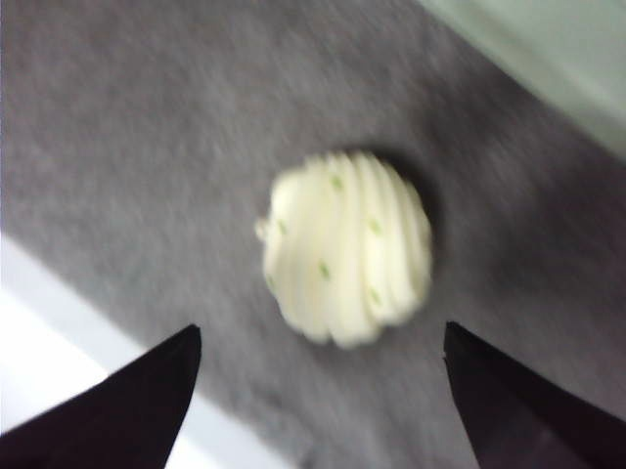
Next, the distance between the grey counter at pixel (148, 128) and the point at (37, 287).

It comes to 0.077 metres.

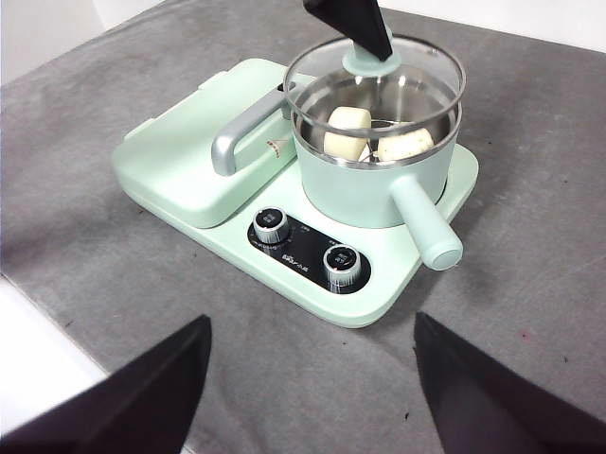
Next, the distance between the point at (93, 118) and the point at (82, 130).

It comes to 0.031 metres.

